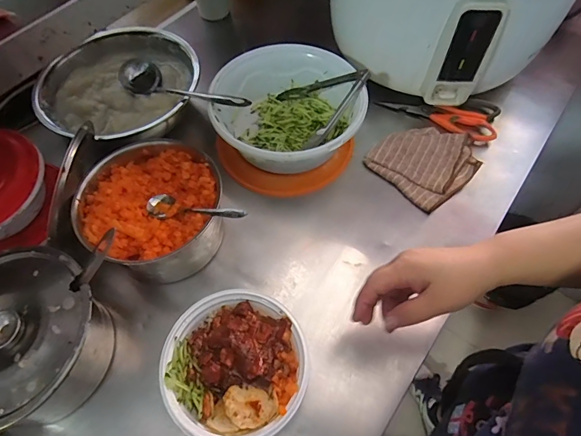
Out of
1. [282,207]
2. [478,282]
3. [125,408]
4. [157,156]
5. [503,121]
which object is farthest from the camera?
[503,121]

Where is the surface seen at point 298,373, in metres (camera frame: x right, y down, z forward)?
(0.009, 0.177, 0.430)

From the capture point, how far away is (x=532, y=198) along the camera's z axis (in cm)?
113.5

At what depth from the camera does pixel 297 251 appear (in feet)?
1.848

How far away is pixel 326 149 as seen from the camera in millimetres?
540

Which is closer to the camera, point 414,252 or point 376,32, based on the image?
point 414,252

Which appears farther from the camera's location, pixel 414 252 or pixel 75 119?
pixel 75 119

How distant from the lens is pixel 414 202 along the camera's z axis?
0.603 m

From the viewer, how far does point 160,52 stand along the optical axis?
74.6cm

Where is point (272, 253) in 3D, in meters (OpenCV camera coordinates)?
(-0.027, 0.053, 0.562)

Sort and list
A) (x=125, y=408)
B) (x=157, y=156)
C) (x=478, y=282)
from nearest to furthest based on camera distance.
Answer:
(x=478, y=282), (x=125, y=408), (x=157, y=156)

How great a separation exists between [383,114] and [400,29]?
16.6cm

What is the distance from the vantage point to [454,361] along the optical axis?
127.6cm

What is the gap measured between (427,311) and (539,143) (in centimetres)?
48.7

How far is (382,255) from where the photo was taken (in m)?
0.560

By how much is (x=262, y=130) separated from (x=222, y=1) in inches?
18.92

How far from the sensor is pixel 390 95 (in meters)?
0.717

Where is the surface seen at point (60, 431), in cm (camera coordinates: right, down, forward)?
(-28.5, 26.4, 45.5)

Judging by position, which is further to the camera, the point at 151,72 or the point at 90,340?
the point at 151,72

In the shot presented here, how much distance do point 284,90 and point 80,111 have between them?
0.367 metres

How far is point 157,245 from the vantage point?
482mm

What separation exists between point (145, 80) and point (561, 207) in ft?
3.871

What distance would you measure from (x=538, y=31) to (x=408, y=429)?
3.553 feet
